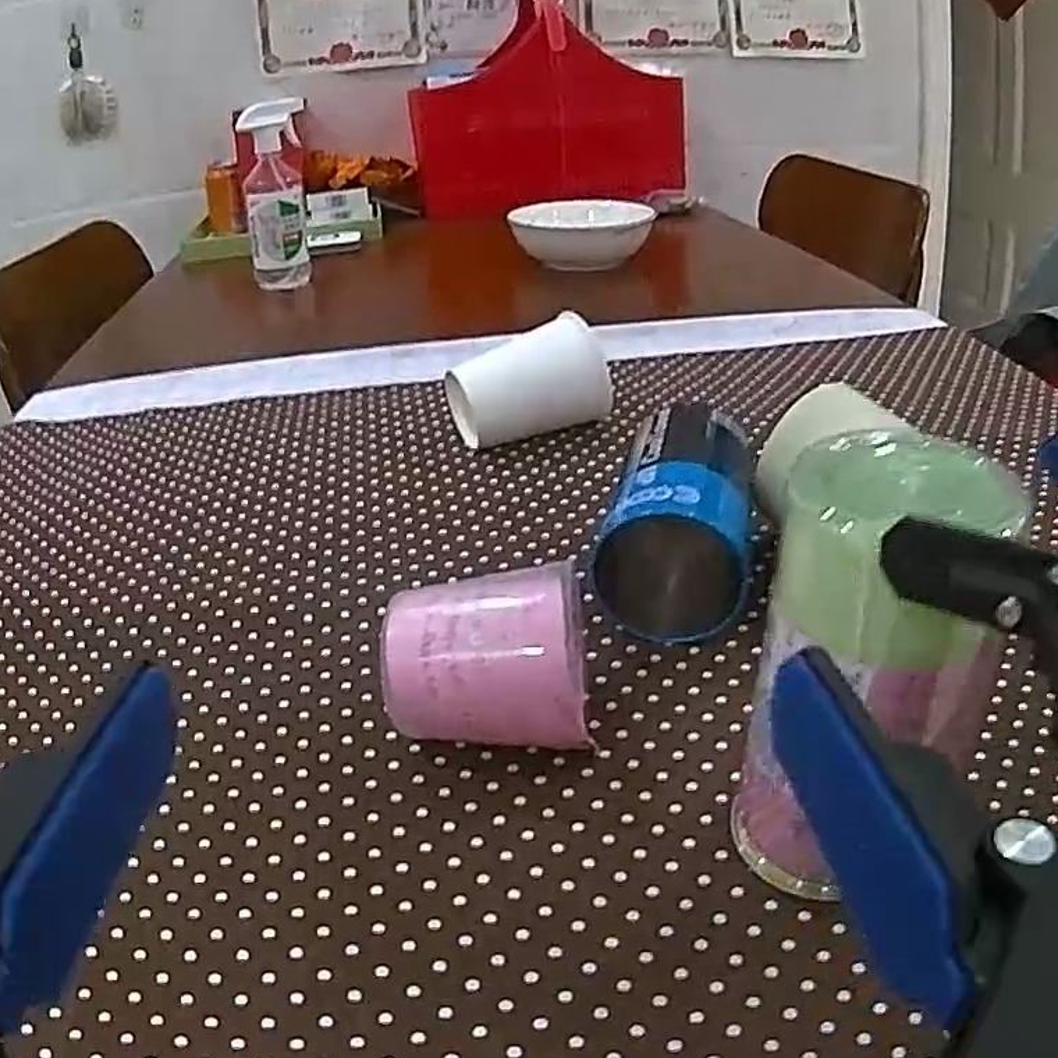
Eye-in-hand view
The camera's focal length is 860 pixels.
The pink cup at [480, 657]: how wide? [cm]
Maybe 6.9 centimetres.
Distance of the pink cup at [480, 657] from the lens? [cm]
About 28.4 centimetres.
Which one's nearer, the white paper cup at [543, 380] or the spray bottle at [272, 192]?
Looks like the white paper cup.
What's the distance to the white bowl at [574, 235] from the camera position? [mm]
That's 908 millimetres.
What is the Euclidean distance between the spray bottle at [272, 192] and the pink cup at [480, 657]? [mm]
The distance is about 777 millimetres.
